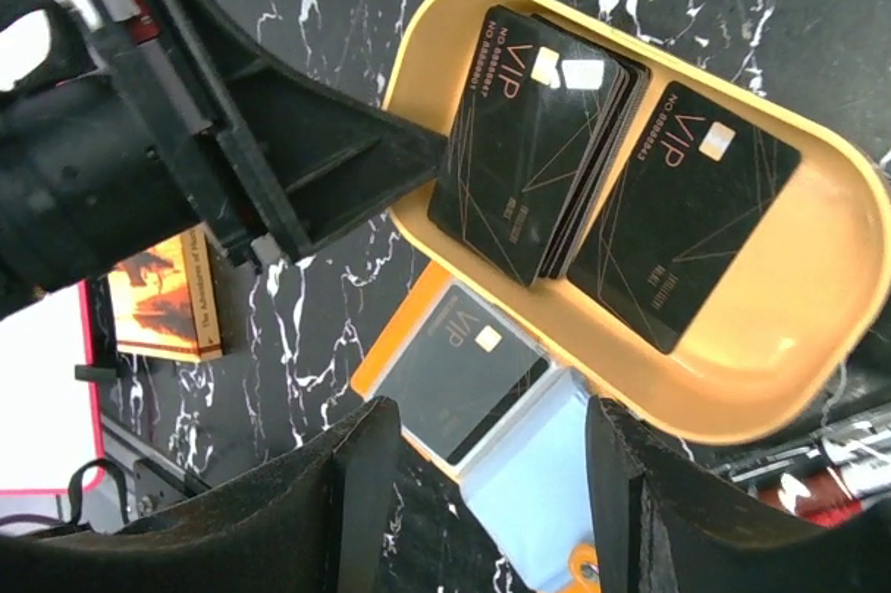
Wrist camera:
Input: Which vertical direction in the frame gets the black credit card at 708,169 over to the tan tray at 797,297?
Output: down
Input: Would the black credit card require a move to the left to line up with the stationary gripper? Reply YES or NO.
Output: YES
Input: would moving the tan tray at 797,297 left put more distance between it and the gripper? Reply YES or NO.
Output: NO
